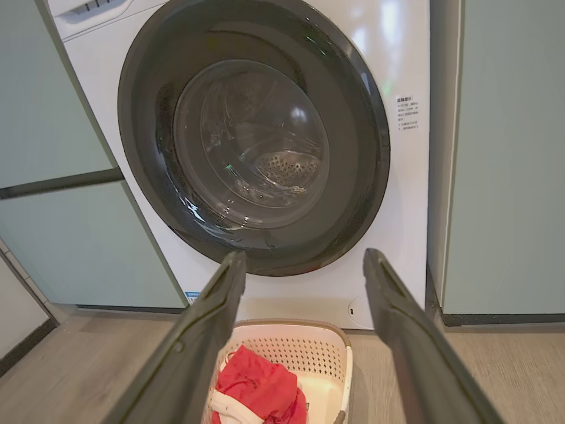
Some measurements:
Which is closest to the camera between the spot at column 146, row 133 and the spot at column 557, row 43? Reply in plain English.
The spot at column 557, row 43 is in front.
How far off is the white printed sticker at column 408, row 112 from the spot at column 557, row 43? Reply in plain English.
They're about 20.2 centimeters apart.
Now determine: the white printed sticker at column 408, row 112 or the spot at column 286, row 321, which is farther from the camera? Reply in plain English.
It's the spot at column 286, row 321.
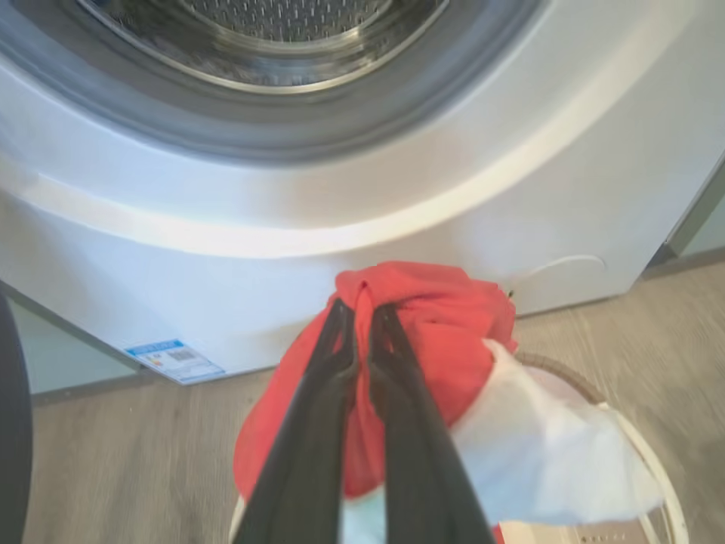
Which is closest to the camera between the clothes at column 437, row 326 and the spot at column 609, row 141? Reply in plain English.
The clothes at column 437, row 326 is in front.
How far off is the spot at column 718, row 275 from the clothes at column 437, row 326? Reply in plain English.
They're about 59.8 centimeters apart.
Now determine: the spot at column 272, row 120 or the spot at column 190, row 276, which is farther from the camera? Reply in plain English.
It's the spot at column 190, row 276.
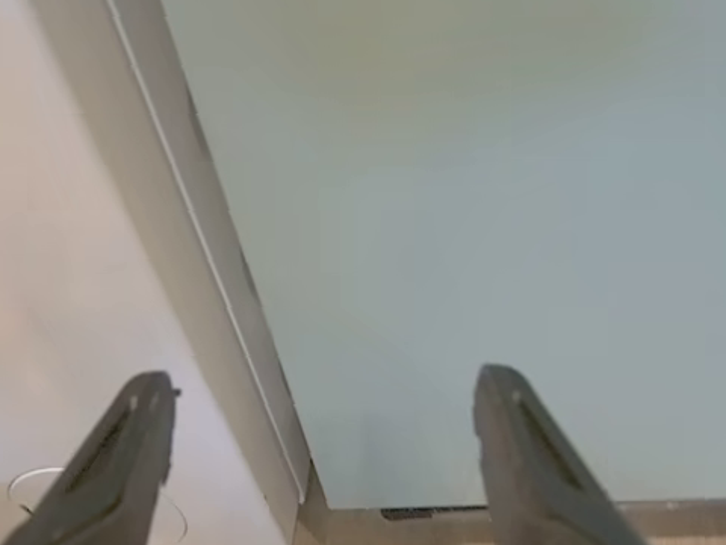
Which is closest to the camera between the spot at column 549, row 62 and the spot at column 583, row 362? Reply in plain English.
The spot at column 549, row 62 is in front.
How far off is the spot at column 372, row 448 from the spot at column 285, row 377? Reply in plain English.
They're about 7.1 centimeters apart.
Now determine: the spot at column 93, row 323 or the spot at column 372, row 448, which is farther from the camera? Reply in plain English.
It's the spot at column 372, row 448.
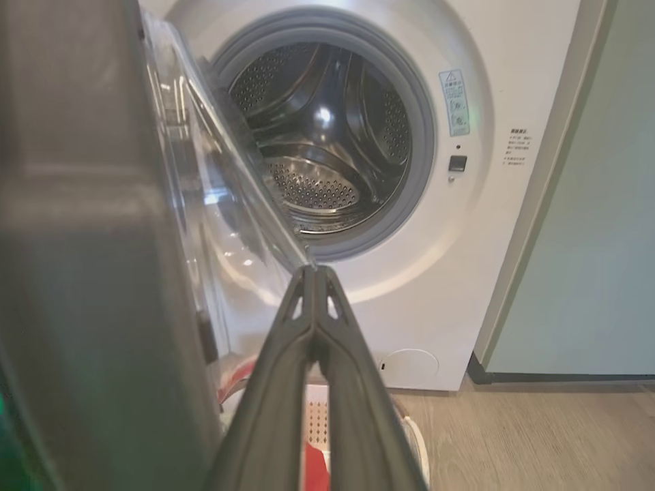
Which is closest to the camera between the spot at column 462, row 140 and the spot at column 543, row 380? Reply in plain English.
The spot at column 462, row 140 is in front.
How far off is the spot at column 574, row 248 from the washing machine at column 490, row 225? Reply in plain English.
They're about 14.8 centimeters apart.
Now determine: the washing machine at column 490, row 225 or the spot at column 503, row 409, which is farther from the camera? Reply in plain English.
It's the spot at column 503, row 409.
